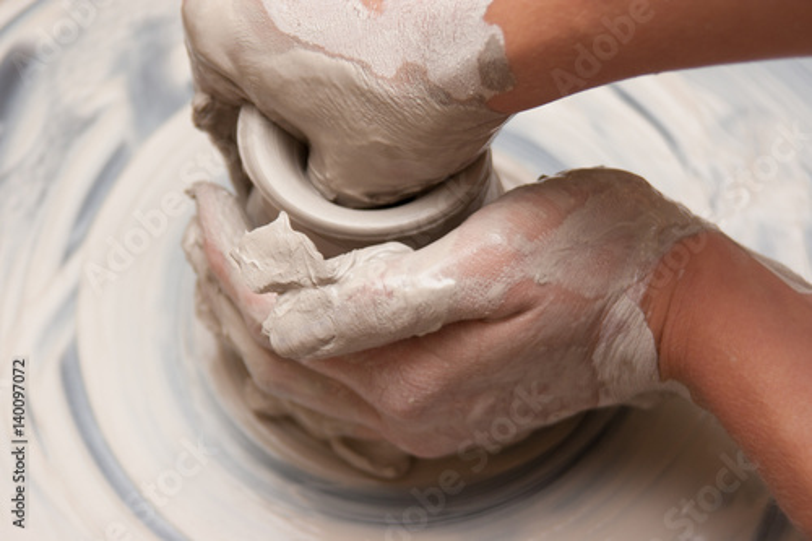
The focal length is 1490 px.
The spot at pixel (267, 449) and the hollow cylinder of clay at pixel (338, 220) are 99 mm apart.
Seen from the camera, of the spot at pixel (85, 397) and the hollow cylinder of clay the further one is the spot at pixel (85, 397).
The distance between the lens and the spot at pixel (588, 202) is 422 mm.
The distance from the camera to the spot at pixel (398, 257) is 413 mm.
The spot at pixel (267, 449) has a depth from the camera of 494 mm.
